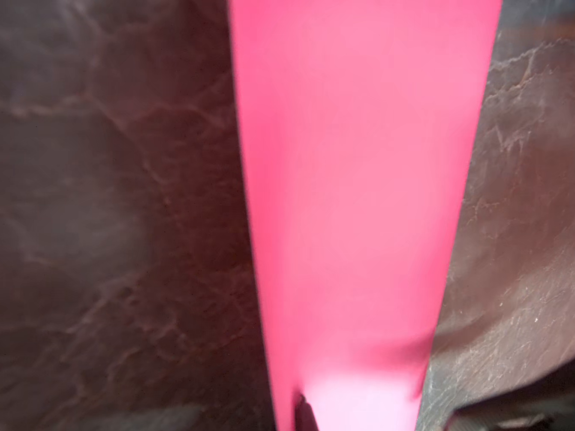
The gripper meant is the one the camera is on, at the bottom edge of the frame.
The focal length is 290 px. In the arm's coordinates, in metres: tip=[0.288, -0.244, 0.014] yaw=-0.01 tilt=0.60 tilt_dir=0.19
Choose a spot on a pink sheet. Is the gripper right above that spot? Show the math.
Pink sheet: at (362, 77)
Spot straight below the gripper: (290, 411)
Offset right in the image ~ 0.020 m
Offset up in the image ~ 0.094 m
Image right, in the arm's axes = (cos(yaw), sin(yaw)) = (cos(-0.01), sin(-0.01)) = (1.000, -0.010)
Image up, in the arm's axes = (-sin(yaw), cos(yaw)) = (0.010, 1.000)
Move = offset right * image right + offset up * image up = 0.020 * (1.000, -0.010) + 0.094 * (0.010, 1.000) = (0.021, 0.094) m
Goal = tip + move = (0.288, -0.244) + (0.021, 0.094) = (0.309, -0.150) m
Distance to move = sqrt(0.021**2 + 0.094**2) = 0.096 m
Lined up (within 0.02 m)? 0.096 >= 0.02, so no
